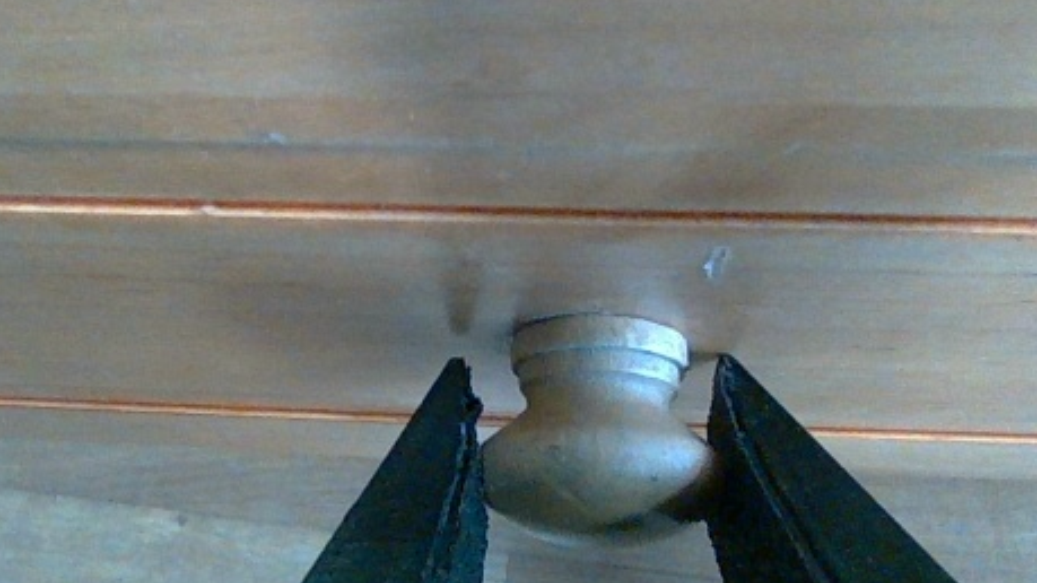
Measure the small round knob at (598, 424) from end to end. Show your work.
True size: about 2.1 cm
Endpoints: (598, 315), (598, 536)
Size in the image = 536 - 315 = 221 px
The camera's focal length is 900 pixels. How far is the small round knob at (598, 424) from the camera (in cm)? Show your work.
Depth = focal length * true size / size in the image = 900 * 2.1 / 221 = 8.6 cm
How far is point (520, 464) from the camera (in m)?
0.084
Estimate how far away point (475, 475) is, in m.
0.085
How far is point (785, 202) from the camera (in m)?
0.067
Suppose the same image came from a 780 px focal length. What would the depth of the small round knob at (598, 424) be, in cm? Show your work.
Depth = focal length * true size / size in the image = 780 * 2.1 / 221 = 7.4 cm
